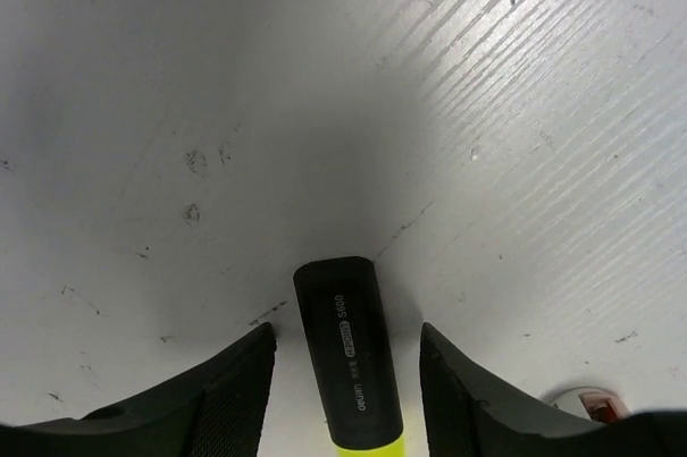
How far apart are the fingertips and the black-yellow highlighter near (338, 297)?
0.024m.
